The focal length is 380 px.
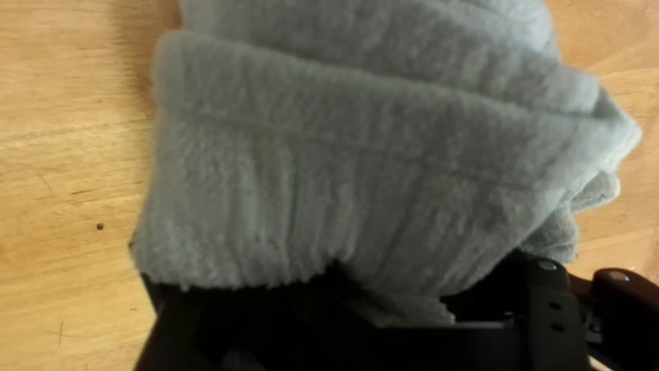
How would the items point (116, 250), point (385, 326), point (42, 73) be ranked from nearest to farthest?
1. point (385, 326)
2. point (42, 73)
3. point (116, 250)

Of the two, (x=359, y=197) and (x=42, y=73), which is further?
(x=42, y=73)

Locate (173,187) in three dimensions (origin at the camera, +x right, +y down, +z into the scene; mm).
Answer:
(-38, 0, 91)

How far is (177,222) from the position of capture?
0.091 m

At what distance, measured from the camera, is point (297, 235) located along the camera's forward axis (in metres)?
0.096

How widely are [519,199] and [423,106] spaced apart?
34 mm

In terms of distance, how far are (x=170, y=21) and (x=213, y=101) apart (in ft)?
0.479

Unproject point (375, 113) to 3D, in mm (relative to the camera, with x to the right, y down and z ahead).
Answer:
(11, -18, 93)

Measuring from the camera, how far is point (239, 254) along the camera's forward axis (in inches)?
3.65

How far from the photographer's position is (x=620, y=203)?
1.139ft

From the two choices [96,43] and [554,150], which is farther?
[96,43]

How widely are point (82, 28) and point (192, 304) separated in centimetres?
18.1

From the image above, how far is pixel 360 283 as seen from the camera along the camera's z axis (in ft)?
0.332

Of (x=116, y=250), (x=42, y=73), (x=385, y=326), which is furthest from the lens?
(x=116, y=250)

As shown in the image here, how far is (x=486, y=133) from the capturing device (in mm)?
94

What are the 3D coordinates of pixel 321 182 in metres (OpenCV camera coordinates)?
(-0.003, -0.001, 0.094)

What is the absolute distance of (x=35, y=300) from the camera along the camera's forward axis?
0.241 metres

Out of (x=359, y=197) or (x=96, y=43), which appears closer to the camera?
(x=359, y=197)

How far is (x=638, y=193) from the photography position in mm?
349

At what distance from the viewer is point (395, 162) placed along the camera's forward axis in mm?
94

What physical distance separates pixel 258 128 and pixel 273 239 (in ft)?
0.090

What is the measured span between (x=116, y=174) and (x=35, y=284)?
90 millimetres

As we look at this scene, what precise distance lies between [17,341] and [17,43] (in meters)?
0.189
